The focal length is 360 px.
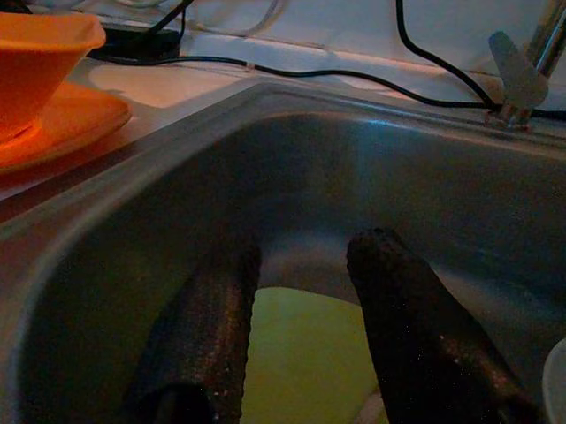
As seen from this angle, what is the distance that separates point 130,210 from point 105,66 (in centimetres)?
29.1

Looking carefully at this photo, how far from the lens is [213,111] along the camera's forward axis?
0.304 metres

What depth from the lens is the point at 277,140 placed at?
326 millimetres

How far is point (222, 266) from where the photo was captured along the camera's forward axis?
0.248ft

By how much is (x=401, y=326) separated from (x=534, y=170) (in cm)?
32.5

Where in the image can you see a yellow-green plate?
(305, 362)

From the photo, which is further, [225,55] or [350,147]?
[225,55]

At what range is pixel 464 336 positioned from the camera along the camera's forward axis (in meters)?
0.061

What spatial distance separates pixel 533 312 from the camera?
0.347 m

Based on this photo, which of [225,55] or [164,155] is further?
[225,55]

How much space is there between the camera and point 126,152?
216 millimetres

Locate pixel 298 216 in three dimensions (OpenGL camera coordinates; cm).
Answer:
(1.6, -0.9, -37.6)

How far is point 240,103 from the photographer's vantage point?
0.331 metres

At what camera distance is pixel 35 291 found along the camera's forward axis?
12.4 centimetres

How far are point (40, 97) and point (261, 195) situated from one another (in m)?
0.187

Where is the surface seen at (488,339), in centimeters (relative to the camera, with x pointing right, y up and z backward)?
(3.6, -2.3, -6.2)

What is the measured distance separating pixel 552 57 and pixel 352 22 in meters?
0.196
